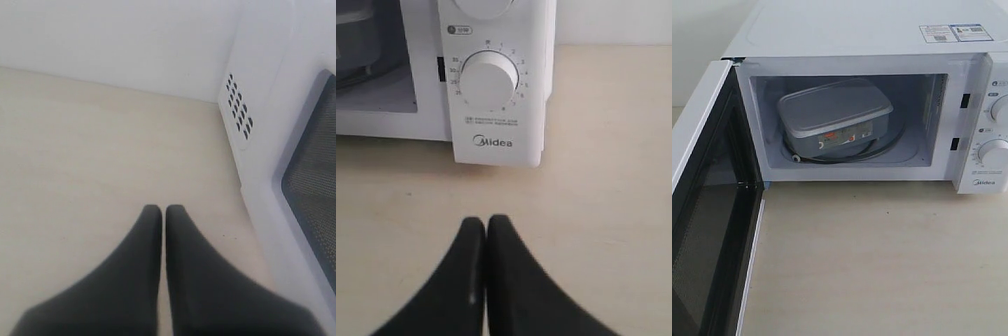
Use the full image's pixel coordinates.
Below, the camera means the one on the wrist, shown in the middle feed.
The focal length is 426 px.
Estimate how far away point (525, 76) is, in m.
0.335
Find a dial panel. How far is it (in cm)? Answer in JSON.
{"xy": [493, 73], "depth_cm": 32.4}
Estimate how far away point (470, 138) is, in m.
0.379
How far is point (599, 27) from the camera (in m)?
0.640
